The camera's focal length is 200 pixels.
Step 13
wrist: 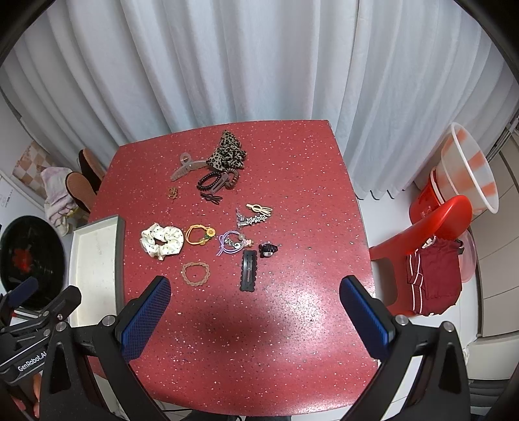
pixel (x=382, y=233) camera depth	40.0 in
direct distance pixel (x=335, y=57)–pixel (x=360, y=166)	22.2 in
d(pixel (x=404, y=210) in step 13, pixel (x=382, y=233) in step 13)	10.7 in
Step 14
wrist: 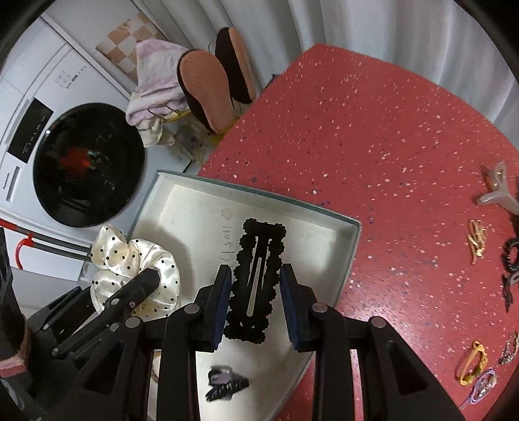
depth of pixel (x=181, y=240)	8.0 in
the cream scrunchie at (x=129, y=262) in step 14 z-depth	5.5 in
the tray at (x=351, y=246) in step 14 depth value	5.1 in
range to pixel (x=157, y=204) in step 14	8.6 in
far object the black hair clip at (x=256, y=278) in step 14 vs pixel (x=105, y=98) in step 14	pixel (x=105, y=98) in step 14
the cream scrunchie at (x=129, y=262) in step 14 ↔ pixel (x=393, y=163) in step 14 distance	10.3 in
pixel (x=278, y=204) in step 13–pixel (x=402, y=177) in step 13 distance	36.7 in
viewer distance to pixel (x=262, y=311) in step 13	13.6 in
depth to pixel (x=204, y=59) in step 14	11.6 in
